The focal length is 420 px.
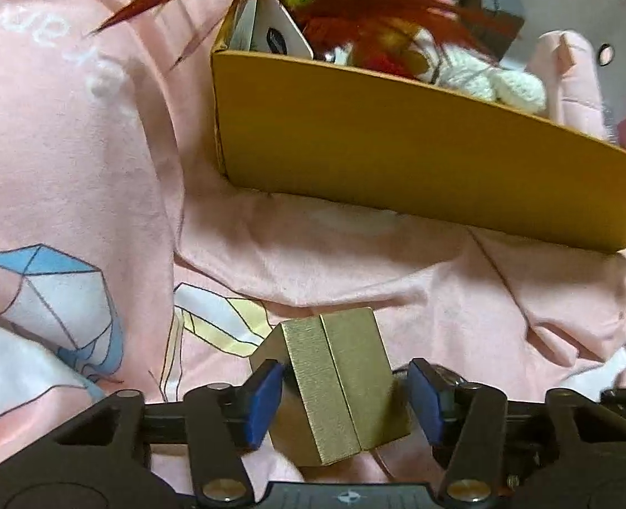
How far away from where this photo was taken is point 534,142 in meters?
0.164

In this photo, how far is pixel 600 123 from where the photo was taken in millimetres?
194

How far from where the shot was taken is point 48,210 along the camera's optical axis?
123 mm

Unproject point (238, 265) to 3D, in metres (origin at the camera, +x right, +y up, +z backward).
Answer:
(-0.040, -0.006, -0.219)

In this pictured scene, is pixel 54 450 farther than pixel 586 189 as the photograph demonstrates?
No

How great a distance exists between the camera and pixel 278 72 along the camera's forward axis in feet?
0.493

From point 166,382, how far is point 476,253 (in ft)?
0.644

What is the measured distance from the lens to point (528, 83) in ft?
0.663

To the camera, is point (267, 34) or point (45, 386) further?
point (267, 34)

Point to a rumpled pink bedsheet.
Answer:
(67, 131)

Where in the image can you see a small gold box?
(340, 388)

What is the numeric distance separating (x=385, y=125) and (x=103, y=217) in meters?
0.123

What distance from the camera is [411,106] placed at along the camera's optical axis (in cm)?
15.9

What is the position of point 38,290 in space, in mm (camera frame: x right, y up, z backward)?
(-92, -11, -116)

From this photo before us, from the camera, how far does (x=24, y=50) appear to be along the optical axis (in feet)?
0.386

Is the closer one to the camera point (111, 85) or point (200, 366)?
point (111, 85)

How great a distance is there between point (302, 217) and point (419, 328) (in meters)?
0.090

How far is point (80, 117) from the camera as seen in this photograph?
133 millimetres

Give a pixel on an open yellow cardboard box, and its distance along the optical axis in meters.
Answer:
(402, 149), 0.189 meters

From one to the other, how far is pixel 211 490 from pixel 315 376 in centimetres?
8.1
